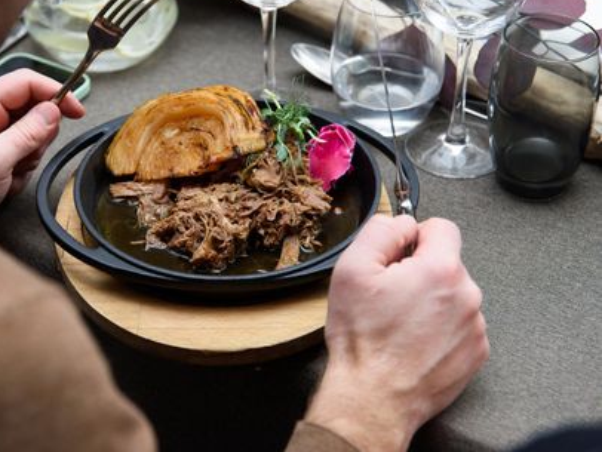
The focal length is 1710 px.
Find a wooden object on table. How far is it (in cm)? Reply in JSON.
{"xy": [193, 317], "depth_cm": 102.7}
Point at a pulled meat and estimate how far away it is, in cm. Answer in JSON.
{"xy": [233, 214], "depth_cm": 106.3}
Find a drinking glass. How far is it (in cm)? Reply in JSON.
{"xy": [543, 102], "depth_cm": 113.3}
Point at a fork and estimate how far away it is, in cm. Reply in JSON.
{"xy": [117, 21], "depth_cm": 118.4}
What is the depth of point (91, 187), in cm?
112.2
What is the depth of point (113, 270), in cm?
103.1
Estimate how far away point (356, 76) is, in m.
1.235
